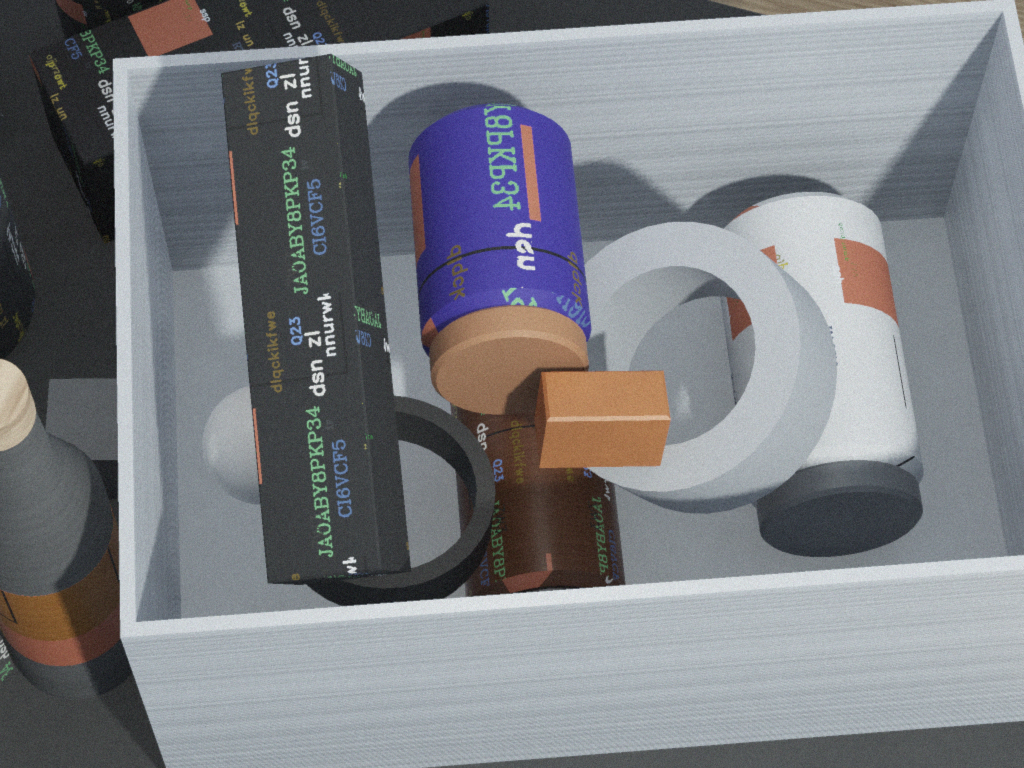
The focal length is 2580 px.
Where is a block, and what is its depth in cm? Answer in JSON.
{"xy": [601, 419], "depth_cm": 101.4}
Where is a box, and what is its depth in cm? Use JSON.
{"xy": [315, 322], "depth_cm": 99.1}
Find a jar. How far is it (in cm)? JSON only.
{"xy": [872, 395], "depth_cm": 110.7}
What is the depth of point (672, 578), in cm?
114.7
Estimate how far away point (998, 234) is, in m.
1.124
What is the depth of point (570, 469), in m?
1.099
